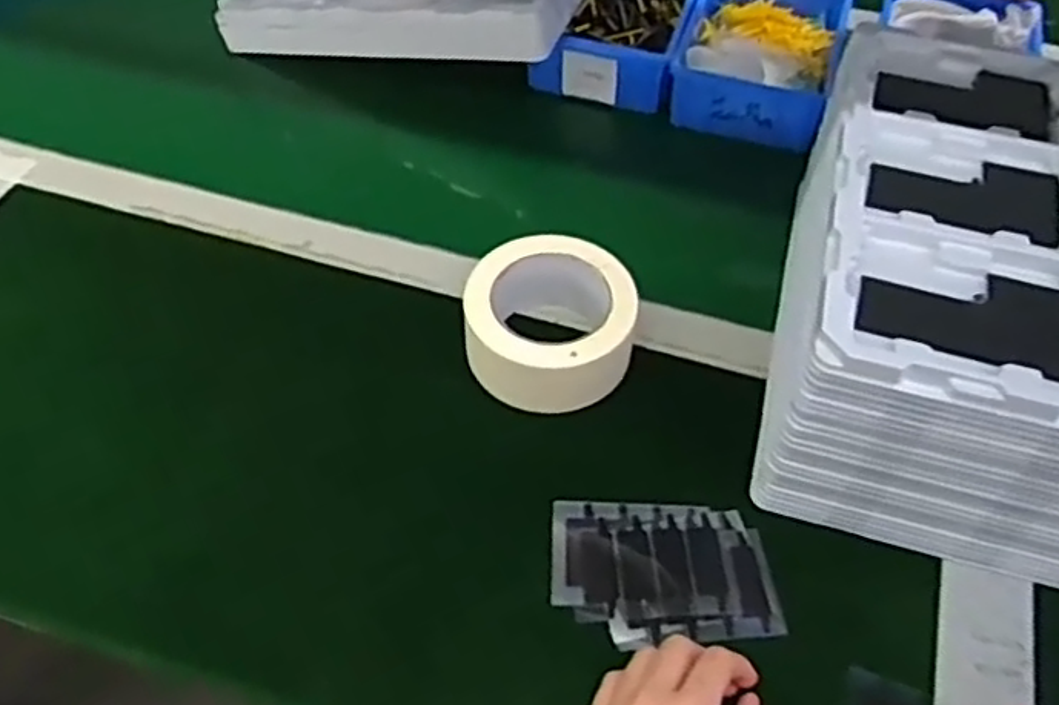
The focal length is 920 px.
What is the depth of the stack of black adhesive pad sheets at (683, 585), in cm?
52.9
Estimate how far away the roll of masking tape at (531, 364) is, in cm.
60.7
